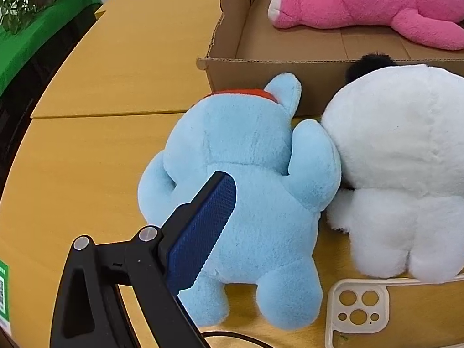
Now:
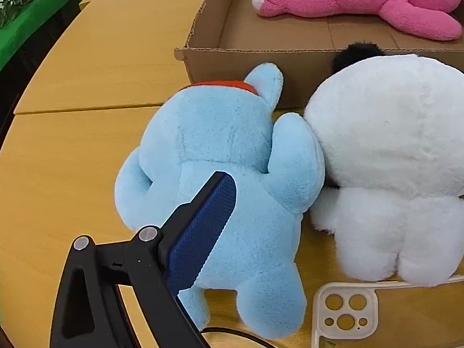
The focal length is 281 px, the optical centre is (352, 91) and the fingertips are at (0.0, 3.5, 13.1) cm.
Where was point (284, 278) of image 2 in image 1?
[302, 271]
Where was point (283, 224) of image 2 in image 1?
[302, 221]
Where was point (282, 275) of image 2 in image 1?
[300, 268]
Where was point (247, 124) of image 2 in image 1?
[268, 130]
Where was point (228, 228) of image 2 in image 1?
[250, 226]
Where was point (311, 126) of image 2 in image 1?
[328, 132]
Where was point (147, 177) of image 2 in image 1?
[171, 180]
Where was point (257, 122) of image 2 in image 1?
[277, 128]
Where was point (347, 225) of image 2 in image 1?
[361, 224]
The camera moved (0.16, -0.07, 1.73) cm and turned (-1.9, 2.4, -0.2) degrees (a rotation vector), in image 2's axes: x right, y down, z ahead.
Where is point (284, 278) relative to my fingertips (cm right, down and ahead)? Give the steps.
In image 1: (302, 271)
Lens distortion: too large to triangulate
Depth by eye ≈ 13.7 cm
Right of the camera ≈ -4.1 cm
Down from the camera ≈ 11.1 cm
From the fingertips = (right, down, depth) - fingertips = (-4.1, 11.1, 13.7) - (0.0, 3.5, 13.1) = (-4.1, 7.6, 0.6) cm
If I closed now, would that point be between the fingertips? no
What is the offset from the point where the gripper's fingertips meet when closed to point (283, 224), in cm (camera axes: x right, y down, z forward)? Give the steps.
In image 1: (302, 221)
Lens distortion: too large to triangulate
Depth by eye ≈ 15.8 cm
Right of the camera ≈ -4.3 cm
Down from the camera ≈ 8.3 cm
From the fingertips = (right, down, depth) - fingertips = (-4.3, 8.3, 15.8) - (0.0, 3.5, 13.1) = (-4.3, 4.8, 2.7) cm
If I closed now, would that point be between the fingertips? no
